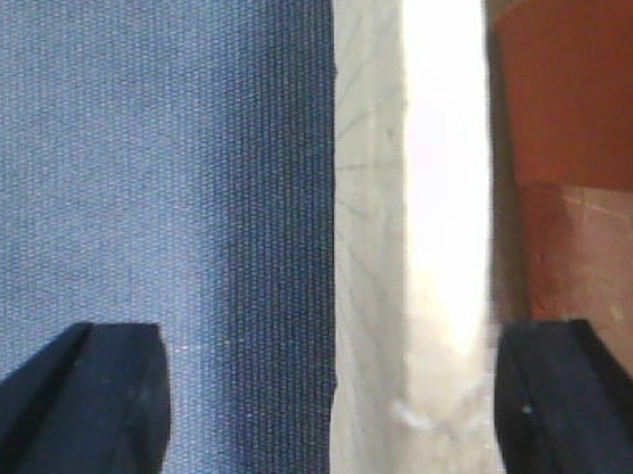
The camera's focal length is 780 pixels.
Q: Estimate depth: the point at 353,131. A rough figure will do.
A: 14cm
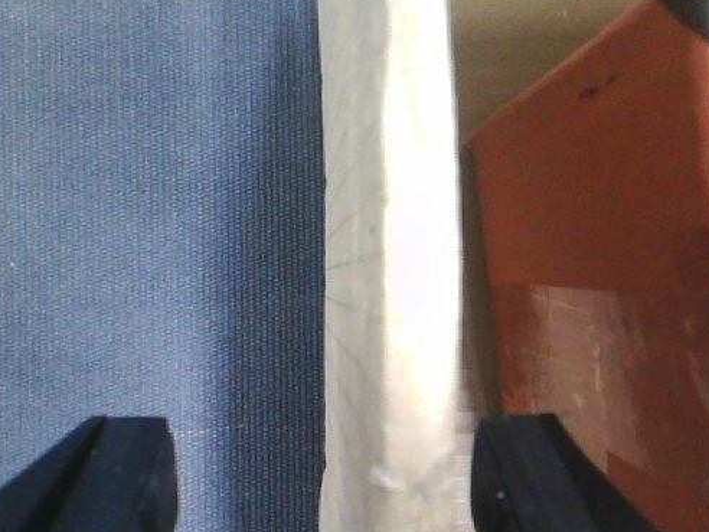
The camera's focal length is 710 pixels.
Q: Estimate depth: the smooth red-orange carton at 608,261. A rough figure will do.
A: 15cm
